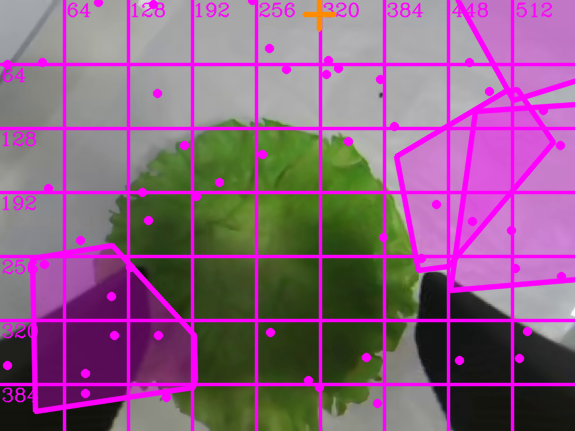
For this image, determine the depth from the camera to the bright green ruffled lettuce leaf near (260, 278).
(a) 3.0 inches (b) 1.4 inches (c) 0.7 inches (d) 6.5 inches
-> d
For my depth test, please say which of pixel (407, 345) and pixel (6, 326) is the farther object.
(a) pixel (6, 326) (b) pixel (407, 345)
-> a
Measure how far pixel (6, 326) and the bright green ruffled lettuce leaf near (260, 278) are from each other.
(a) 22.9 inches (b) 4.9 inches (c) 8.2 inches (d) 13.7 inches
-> b
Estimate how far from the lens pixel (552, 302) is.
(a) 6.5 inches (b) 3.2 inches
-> a
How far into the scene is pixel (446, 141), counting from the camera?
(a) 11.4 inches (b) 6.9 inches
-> b
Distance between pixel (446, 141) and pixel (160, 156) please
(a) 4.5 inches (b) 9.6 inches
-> a
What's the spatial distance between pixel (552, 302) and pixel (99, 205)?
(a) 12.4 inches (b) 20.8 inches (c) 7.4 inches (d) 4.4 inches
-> c
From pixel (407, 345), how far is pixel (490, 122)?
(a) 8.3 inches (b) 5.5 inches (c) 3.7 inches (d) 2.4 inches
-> c
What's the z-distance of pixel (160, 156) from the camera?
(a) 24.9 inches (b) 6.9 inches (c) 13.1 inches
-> b
